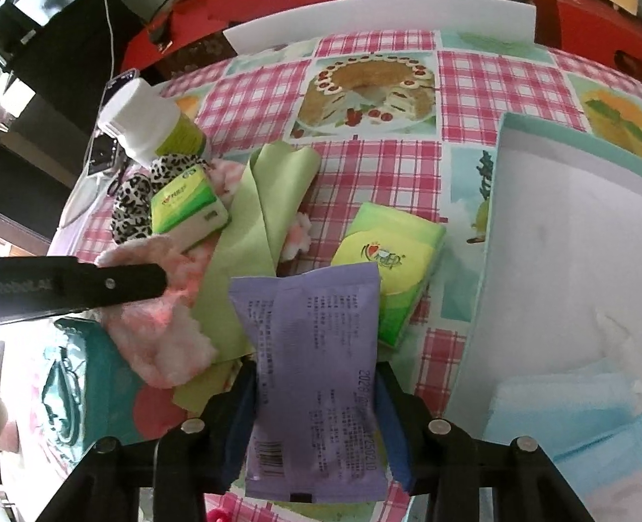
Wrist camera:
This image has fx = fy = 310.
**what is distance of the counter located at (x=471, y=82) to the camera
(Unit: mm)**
198

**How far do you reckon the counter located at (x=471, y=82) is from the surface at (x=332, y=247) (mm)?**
184

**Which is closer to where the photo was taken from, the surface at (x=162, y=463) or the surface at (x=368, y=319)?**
surface at (x=162, y=463)

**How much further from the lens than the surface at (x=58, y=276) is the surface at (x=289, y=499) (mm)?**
21

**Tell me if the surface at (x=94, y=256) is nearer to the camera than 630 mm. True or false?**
True.

